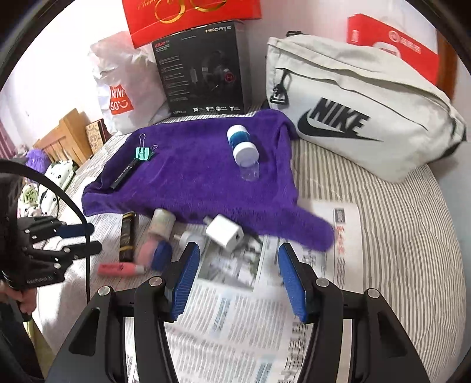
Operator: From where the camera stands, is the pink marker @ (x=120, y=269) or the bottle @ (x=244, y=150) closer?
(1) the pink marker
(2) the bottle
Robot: 1
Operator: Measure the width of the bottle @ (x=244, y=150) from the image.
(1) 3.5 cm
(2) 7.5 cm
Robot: 1
